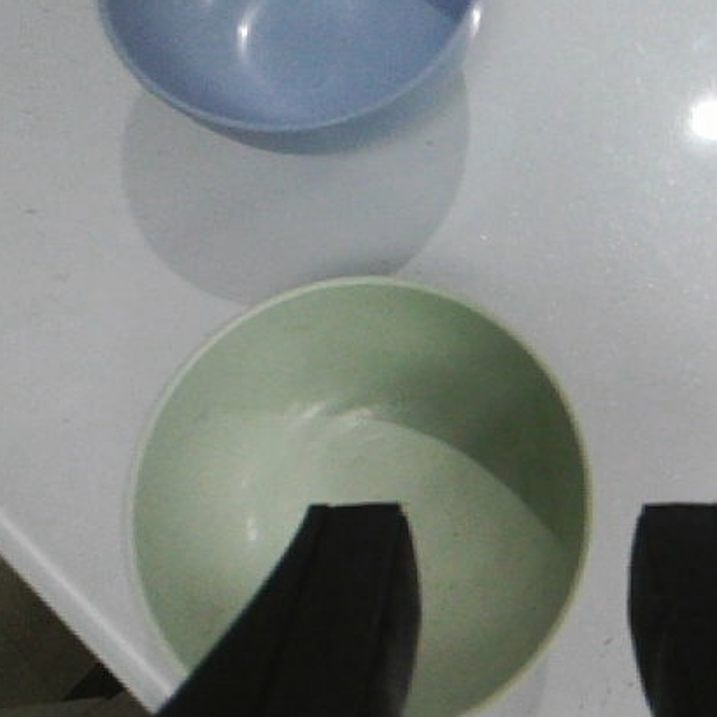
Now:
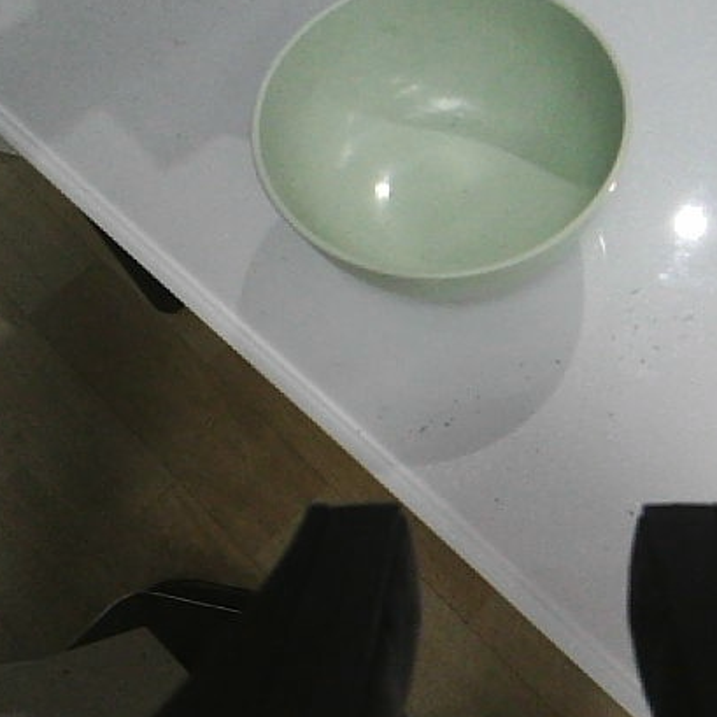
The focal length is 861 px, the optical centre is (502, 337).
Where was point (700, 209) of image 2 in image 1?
hidden
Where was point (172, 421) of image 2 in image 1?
hidden
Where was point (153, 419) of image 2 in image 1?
hidden
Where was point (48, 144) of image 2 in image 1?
out of view
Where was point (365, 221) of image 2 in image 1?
hidden
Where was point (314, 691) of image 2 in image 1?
on the gripper
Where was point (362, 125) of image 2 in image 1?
[269, 449]
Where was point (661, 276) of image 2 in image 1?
hidden
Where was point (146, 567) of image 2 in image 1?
hidden
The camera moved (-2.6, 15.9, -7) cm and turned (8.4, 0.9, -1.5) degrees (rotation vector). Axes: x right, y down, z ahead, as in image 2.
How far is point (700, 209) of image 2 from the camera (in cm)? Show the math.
Same point in image 1: hidden, so can't triangulate
Depth ≈ 35.6 cm
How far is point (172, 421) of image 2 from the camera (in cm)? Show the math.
Same point in image 1: hidden, so can't triangulate
Depth ≈ 120.5 cm
